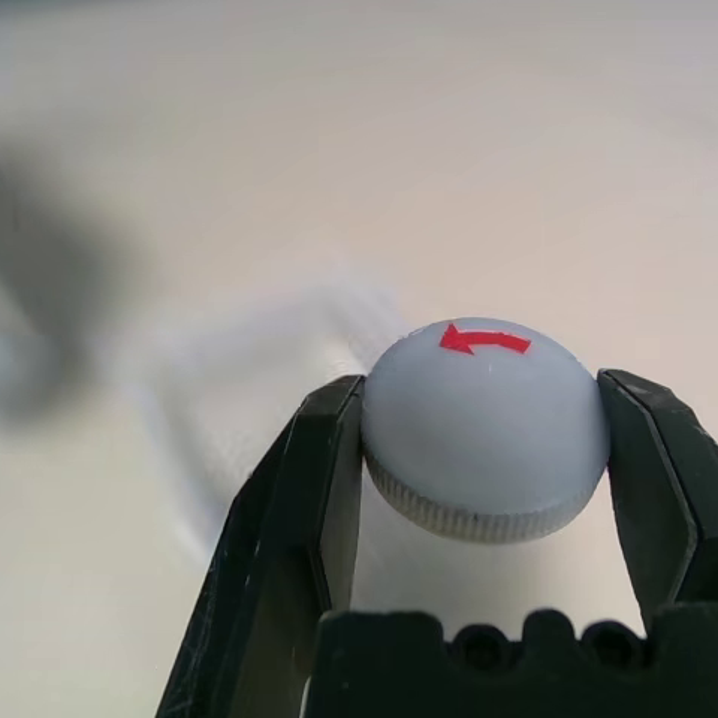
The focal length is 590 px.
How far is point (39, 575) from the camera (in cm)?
21.4
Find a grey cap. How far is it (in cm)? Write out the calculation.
Pixel: (486, 427)
Edges: (364, 444), (602, 416)
Apparent size = sqrt((602 - 364)**2 + (444 - 416)**2) = 240 px
Actual size ~ 4.9 cm
Distance from the camera = focal length * actual size / apparent size = 590 * 4.9 / 240 = 12.0 cm
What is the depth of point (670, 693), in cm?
5.6
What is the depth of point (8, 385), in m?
0.28
